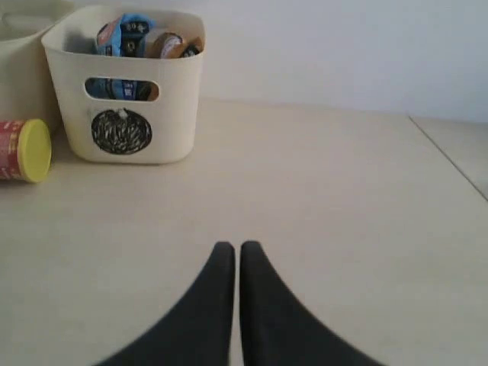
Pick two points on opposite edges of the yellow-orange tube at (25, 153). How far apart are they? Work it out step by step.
Physical size ~ 6.5 cm
Edges: (25, 120), (25, 181)
Size in pixels = 181 - 120 = 61 px
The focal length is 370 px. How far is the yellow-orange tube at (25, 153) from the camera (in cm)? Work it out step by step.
Distance from the camera = focal length * physical size / size in pixels = 370 * 6.5 / 61 = 39.4 cm
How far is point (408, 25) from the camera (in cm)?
61.8
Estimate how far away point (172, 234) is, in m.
0.383
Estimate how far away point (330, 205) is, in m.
0.451
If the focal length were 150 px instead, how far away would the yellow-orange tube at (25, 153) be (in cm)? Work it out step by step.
Distance from the camera = focal length * physical size / size in pixels = 150 * 6.5 / 61 = 16.0 cm
